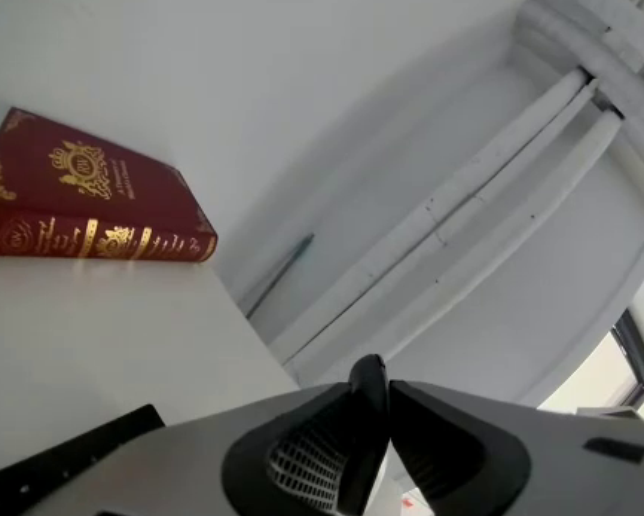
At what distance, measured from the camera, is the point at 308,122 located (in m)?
0.46

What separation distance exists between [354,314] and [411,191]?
0.47 meters

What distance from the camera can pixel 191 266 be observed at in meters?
0.29

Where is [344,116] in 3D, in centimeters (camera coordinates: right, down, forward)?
(4.4, -35.0, 50.6)

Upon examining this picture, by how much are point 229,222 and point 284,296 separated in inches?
16.65

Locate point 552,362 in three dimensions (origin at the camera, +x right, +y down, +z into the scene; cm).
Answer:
(81.0, 37.7, 49.8)

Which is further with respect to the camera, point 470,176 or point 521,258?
point 521,258

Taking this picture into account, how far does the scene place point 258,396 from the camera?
0.712ft

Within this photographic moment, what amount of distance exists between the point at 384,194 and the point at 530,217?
0.48 metres

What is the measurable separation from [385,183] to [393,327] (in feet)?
1.67

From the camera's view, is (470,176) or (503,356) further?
(503,356)

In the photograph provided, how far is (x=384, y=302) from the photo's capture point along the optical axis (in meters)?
0.57

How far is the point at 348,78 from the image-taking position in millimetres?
412

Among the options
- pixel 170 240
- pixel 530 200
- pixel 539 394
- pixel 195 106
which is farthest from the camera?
pixel 539 394

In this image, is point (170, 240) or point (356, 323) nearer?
point (170, 240)

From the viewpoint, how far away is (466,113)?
0.67m

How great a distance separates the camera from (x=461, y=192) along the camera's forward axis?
506mm

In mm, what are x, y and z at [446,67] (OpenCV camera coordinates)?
(362, -615, 519)

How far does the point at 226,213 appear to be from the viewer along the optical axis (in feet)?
1.73

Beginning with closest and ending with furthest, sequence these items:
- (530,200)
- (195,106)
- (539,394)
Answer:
(195,106)
(530,200)
(539,394)

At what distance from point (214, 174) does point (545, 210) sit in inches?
31.26

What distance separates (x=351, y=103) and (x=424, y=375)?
2.773ft

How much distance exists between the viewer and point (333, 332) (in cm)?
61.0
